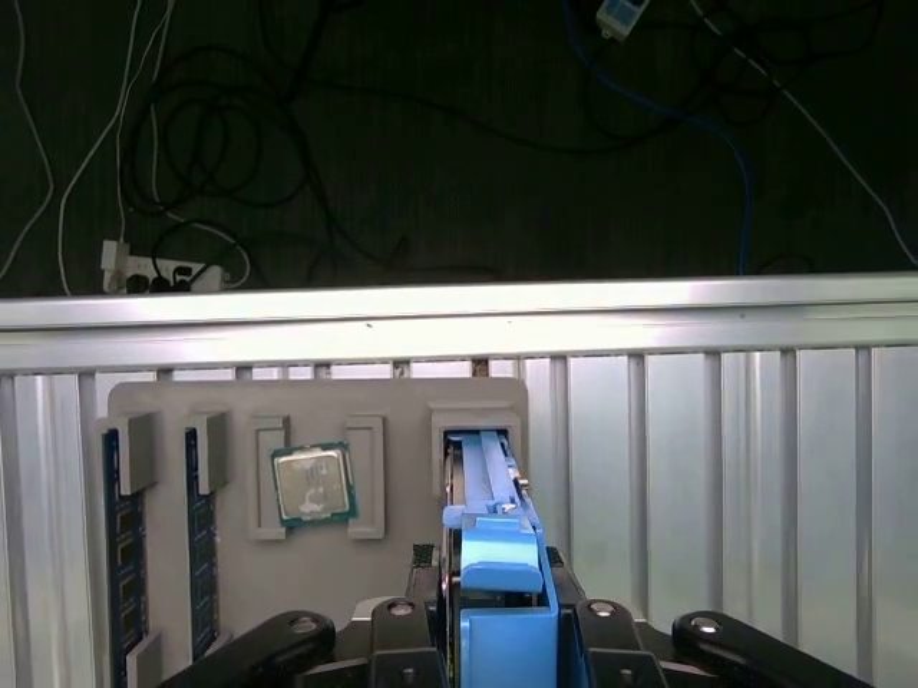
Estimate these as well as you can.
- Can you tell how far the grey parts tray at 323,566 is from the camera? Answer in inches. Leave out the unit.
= 11.1
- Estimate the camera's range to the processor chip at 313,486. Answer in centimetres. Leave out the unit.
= 26.8
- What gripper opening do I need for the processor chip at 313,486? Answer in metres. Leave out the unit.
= 0.036
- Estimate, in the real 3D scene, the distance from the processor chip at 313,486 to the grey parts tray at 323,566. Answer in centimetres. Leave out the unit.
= 4.5
